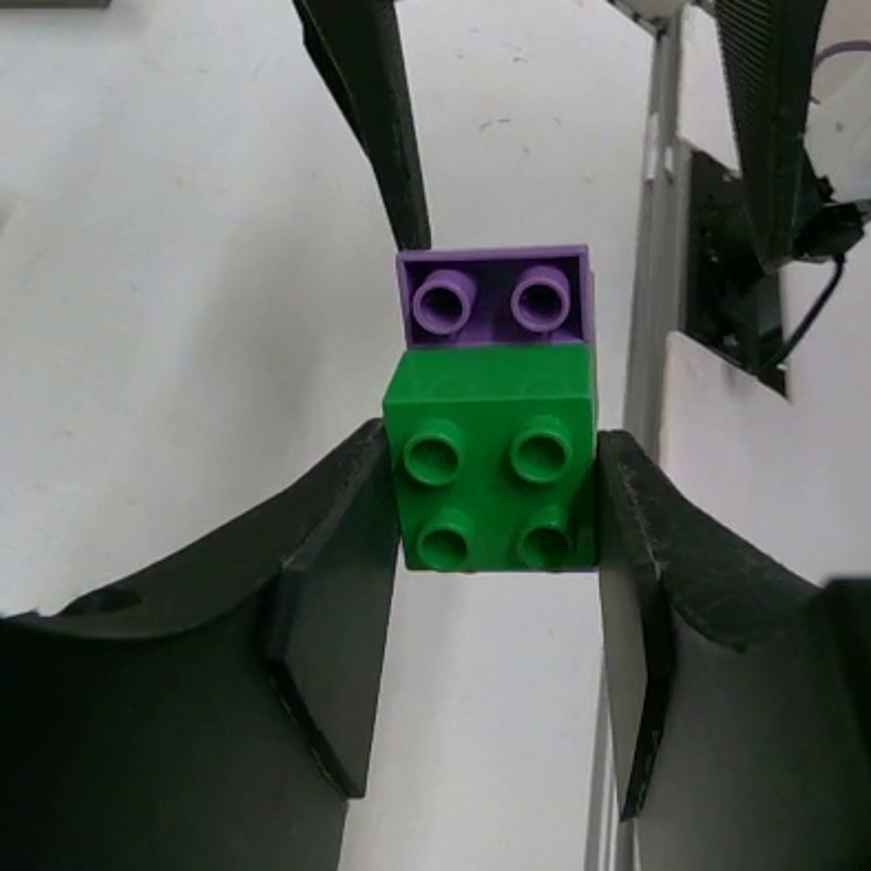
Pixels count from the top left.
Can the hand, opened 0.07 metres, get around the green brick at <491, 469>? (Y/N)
Y
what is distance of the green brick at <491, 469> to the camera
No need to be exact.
13 centimetres
